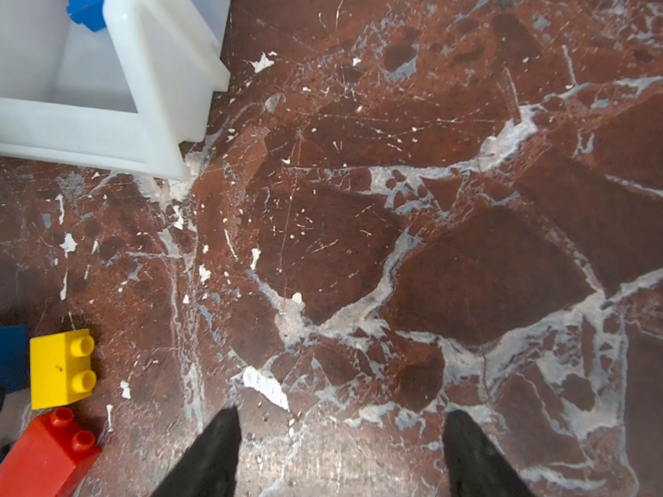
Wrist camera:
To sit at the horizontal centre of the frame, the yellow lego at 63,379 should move right.
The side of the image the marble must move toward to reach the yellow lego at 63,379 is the left.
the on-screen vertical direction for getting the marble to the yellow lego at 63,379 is down
